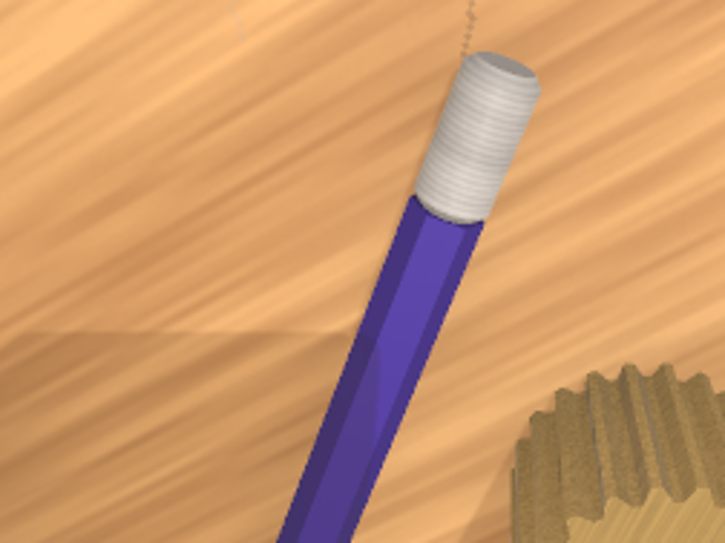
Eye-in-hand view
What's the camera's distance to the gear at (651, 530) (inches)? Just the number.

3.4

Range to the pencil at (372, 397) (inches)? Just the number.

4.0

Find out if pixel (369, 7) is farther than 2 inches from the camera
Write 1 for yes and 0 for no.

1

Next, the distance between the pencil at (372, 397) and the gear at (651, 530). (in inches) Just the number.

1.2

